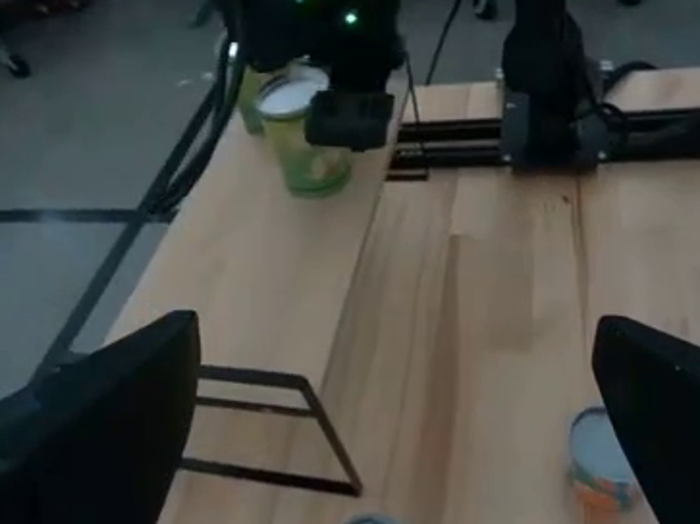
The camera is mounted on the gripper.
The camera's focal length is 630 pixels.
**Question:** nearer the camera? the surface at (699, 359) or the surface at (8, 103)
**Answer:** the surface at (699, 359)

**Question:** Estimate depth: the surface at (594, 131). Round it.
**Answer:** 28 inches

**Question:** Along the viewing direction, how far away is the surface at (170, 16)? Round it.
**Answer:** 136 inches

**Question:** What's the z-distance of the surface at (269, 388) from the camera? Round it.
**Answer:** 18 inches

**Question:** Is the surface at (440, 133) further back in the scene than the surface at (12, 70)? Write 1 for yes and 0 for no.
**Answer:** 0

